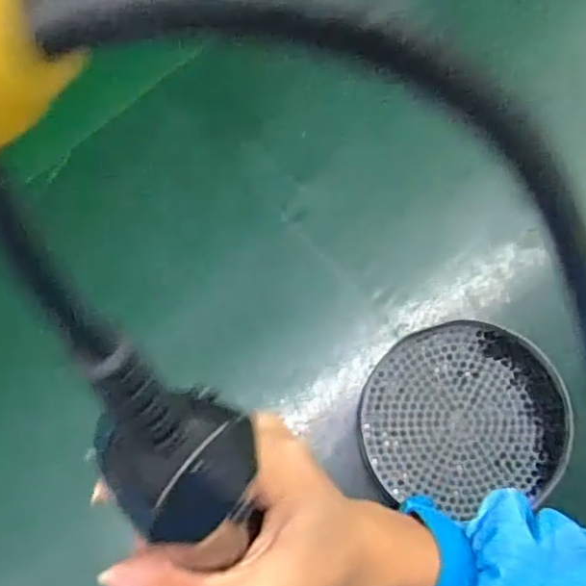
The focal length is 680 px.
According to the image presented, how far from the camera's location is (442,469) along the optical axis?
0.366m

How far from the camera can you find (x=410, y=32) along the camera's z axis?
44.9cm

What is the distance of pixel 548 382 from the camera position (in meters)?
0.375

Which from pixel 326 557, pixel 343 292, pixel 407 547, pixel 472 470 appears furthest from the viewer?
pixel 343 292

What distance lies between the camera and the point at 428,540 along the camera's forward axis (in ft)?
0.940

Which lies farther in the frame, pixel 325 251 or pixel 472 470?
pixel 325 251

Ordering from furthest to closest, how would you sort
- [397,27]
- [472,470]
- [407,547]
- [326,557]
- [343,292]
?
[397,27] → [343,292] → [472,470] → [407,547] → [326,557]

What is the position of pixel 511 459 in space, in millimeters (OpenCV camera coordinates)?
(121, 92, 367)

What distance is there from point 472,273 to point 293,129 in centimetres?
13.7

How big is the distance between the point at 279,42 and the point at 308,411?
0.226 m

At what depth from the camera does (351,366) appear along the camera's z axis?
38.5cm

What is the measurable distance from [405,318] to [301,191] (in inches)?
3.80

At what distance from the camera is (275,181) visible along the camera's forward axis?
0.419 metres

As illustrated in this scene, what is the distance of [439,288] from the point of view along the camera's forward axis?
40.5 cm

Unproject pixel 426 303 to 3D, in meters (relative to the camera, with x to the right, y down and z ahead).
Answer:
(0.078, 0.008, 0.403)

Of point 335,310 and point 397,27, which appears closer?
point 335,310

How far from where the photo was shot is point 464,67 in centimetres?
43.5

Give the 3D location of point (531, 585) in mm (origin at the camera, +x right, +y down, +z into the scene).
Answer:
(99, 121, 266)

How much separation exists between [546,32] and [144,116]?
0.843 ft

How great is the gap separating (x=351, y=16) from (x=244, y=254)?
0.543 feet

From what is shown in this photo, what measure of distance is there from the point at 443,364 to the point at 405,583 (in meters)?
0.145

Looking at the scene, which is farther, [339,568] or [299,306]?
[299,306]

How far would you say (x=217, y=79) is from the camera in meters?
0.436
